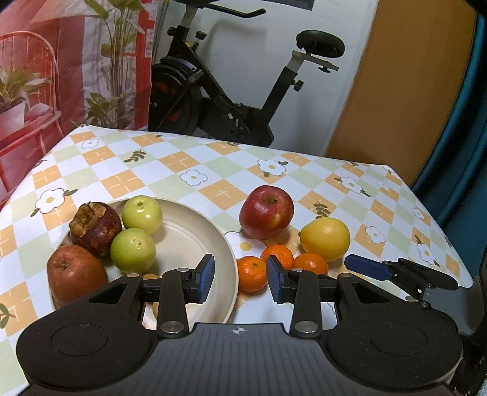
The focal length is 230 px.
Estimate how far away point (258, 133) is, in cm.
104.7
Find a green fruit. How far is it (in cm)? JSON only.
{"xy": [132, 249], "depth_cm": 18.6}
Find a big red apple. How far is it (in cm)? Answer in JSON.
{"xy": [268, 209], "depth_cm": 25.3}
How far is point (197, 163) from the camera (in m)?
0.392
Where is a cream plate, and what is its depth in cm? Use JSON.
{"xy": [186, 235], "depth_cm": 26.3}
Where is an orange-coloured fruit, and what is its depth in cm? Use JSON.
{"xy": [252, 278], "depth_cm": 21.5}
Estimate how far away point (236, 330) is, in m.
0.060
